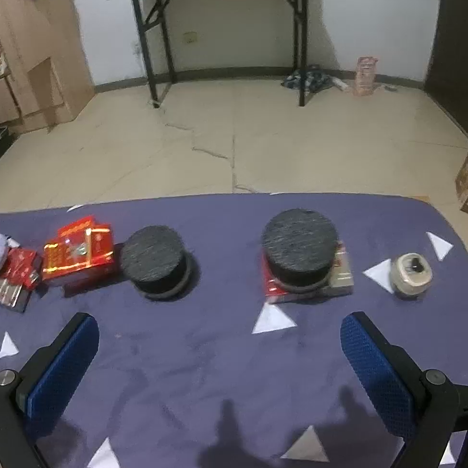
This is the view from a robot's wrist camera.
How wide is the black foam puck at (299, 240), for grasping purposes in centimeters? Tell me briefly.
Answer: Around 6.9 cm across.
So how far away from us is the black foam puck at (299, 240) in this picture in centimeters? Tell me briefly.
Answer: Roughly 27.3 cm from the viewpoint.
